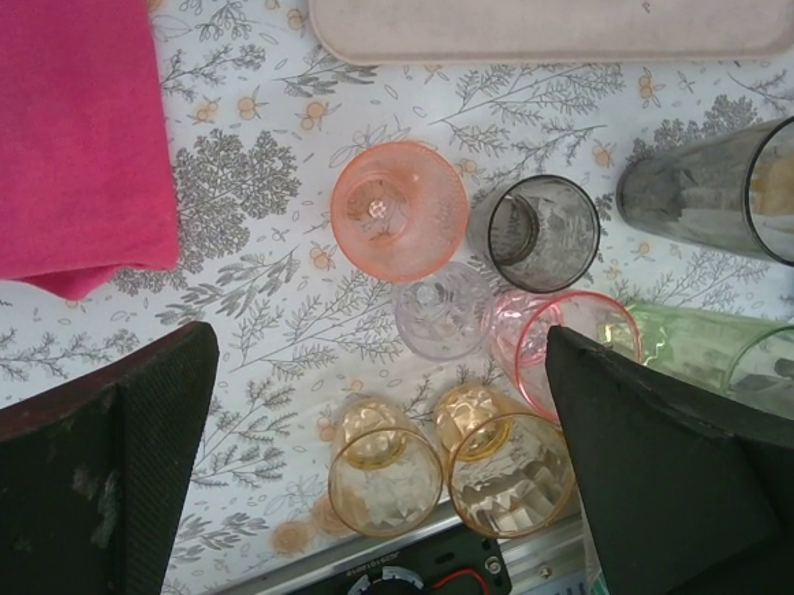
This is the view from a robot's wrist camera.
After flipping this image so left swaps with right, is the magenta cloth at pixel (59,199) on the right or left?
right

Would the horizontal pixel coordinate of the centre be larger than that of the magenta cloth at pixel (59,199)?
yes

